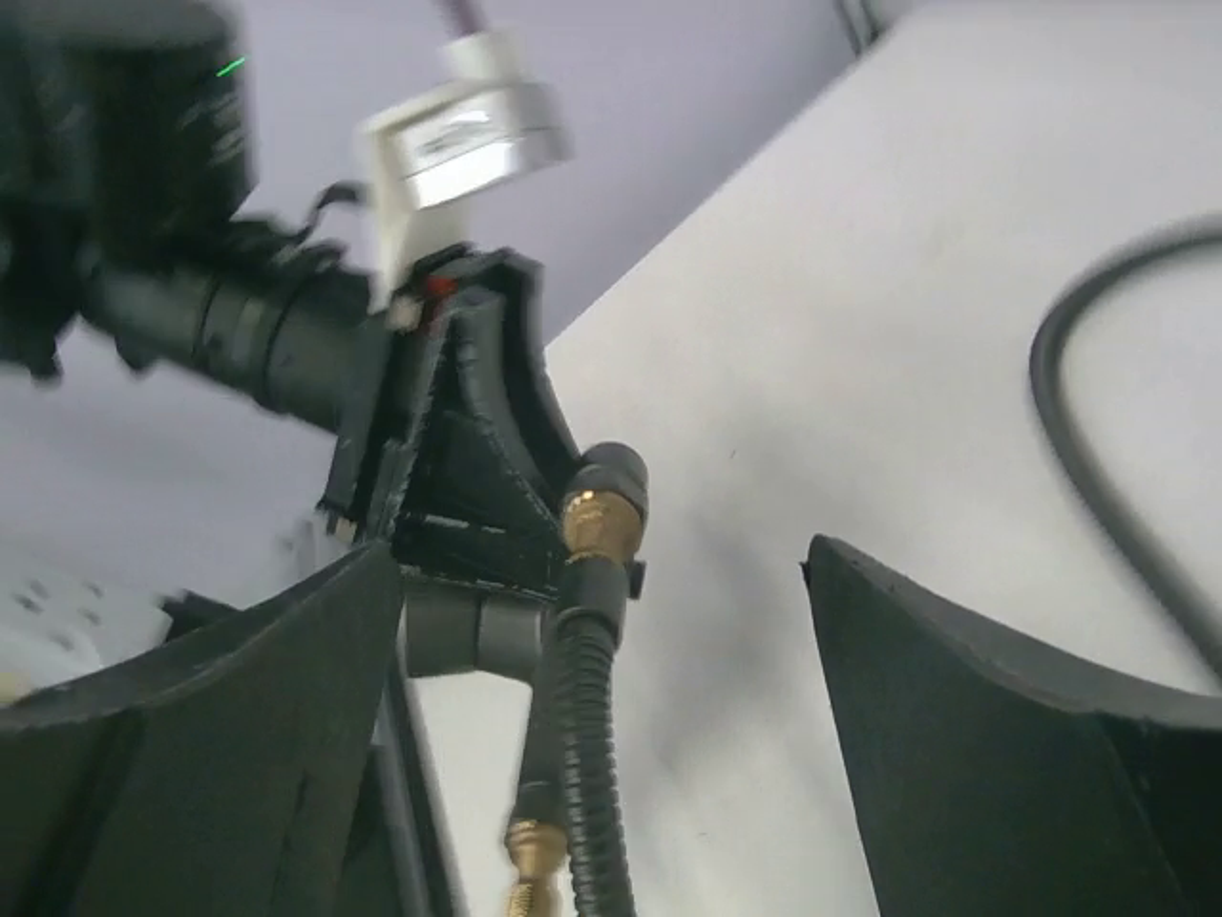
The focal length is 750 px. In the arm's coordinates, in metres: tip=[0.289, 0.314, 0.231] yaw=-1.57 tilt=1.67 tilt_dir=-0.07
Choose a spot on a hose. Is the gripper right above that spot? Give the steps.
Hose: pixel (590, 765)
Spot straight below the gripper: (945, 865)
Gap right in the picture ≈ -0.034 m
Gap up in the picture ≈ -0.018 m (measured in the arm's xy plane; from this camera angle, the point appears above the landing spot)
Picture right, in the arm's axes = (cos(yaw), sin(yaw)) = (cos(-1.57), sin(-1.57)) = (0.001, -1.000)
Picture up, in the arm's axes = (-sin(yaw), cos(yaw)) = (1.000, 0.001)
Move = gap right × picture right + gap up × picture up = -0.034 × (0.001, -1.000) + (-0.018) × (1.000, 0.001) = (-0.018, 0.034) m
Goal = tip + move = (0.289, 0.314) + (-0.018, 0.034) = (0.271, 0.348) m
Length of the move = √((-0.018)² + 0.034²) = 0.038 m
Lined up (within 0.02 m)? 0.038 ≥ 0.02, so no
